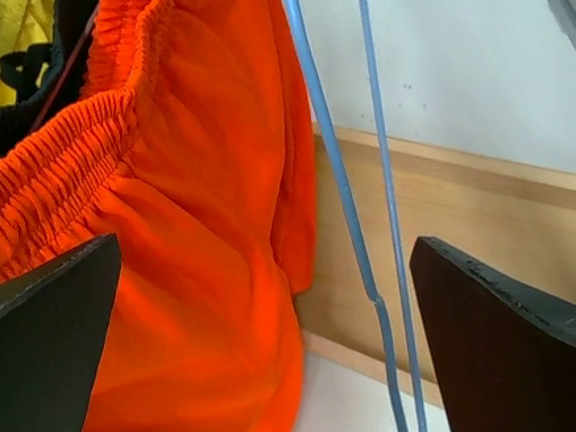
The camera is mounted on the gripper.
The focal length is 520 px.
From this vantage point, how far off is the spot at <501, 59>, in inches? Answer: Depth: 22.9 in.
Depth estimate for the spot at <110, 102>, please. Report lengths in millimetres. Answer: I'd say 225 mm.
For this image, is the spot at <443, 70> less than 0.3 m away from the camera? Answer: nope
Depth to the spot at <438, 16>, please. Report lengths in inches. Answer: It's about 24.9 in away.
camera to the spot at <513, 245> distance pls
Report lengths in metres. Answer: About 0.499 m from the camera.
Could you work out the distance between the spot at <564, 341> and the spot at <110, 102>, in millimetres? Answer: Estimated: 202 mm.
